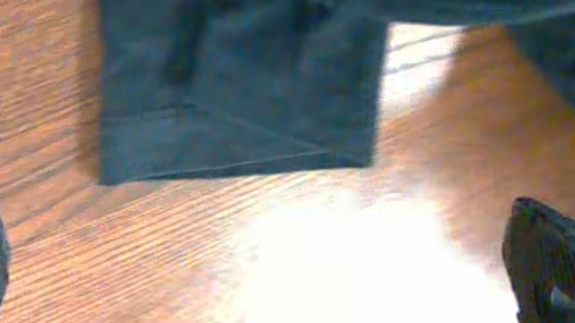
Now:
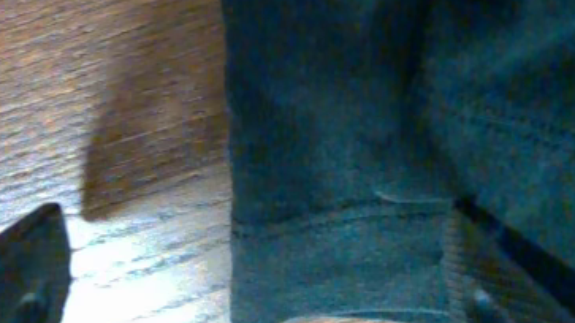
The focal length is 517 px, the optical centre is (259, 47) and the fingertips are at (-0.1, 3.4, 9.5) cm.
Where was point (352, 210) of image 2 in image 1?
[168, 110]
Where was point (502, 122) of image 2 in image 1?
[236, 58]
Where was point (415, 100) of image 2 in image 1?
[200, 50]
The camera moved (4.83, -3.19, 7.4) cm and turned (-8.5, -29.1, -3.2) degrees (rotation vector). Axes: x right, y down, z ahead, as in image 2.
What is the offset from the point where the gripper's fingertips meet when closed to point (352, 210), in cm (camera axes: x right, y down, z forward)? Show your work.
Match in image 1: (168, 110)
Lens distortion: small
With the camera's turn undone = (168, 110) rotated by (8.5, 29.1, 3.2) degrees = (437, 35)
Disparity in y = 35 - 210 = -175 px
Pixels from centre = 35 - 47 = -12 px
Depth = (focal length × move down - pixels from centre × move ahead) / disparity = (517 × (-3.19) - (-12) × 7.4) / (-175) = (-1649.23 - (-88.8)) / (-175) = -1560.43 / (-175) = 8.9 cm
Right of the camera = (x - centre x) × depth / focal length = (352 - 259) × 8.9 / 517 = 1.6 cm
Down from the camera = (y - centre y) × depth / focal length = (210 - 47) × 8.9 / 517 = 2.8 cm
Offset = (right, down, depth) - fingertips = (1.6, 2.8, 8.9) - (-0.1, 3.4, 9.5) = (1.7, -0.6, -0.6) cm
If I closed now, would that point be between the fingertips? yes
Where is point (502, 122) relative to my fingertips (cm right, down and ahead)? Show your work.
Match in image 1: (236, 58)
Lens distortion: small
With the camera's turn undone = (236, 58) rotated by (8.5, 29.1, 3.2) degrees = (521, -17)
Disparity in y = -17 - 122 = -139 px
Pixels from centre = -17 - 47 = -64 px
Depth = (focal length × move down - pixels from centre × move ahead) / disparity = (517 × (-3.19) - (-64) × 7.4) / (-139) = (-1649.23 - (-473.6)) / (-139) = -1175.63 / (-139) = 8.5 cm
Right of the camera = (x - centre x) × depth / focal length = (502 - 259) × 8.5 / 517 = 4.0 cm
Down from the camera = (y - centre y) × depth / focal length = (122 - 47) × 8.5 / 517 = 1.2 cm
Offset = (right, down, depth) - fingertips = (4.0, 1.2, 8.5) - (-0.1, 3.4, 9.5) = (4.1, -2.2, -1.0) cm
If I closed now, would that point be between the fingertips? no
